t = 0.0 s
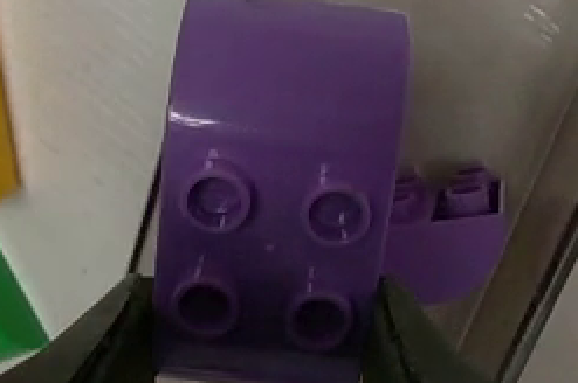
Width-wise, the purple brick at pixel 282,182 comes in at 3 centimetres.
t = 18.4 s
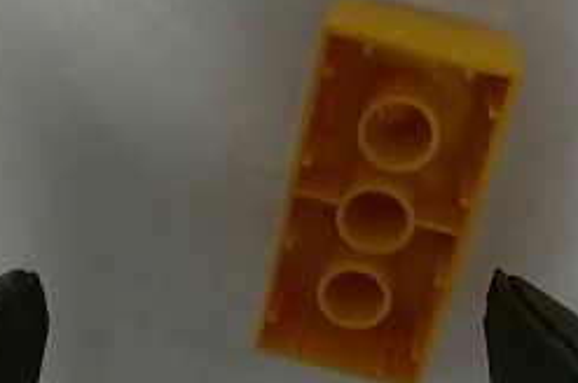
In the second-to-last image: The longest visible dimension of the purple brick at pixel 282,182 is 5 centimetres.
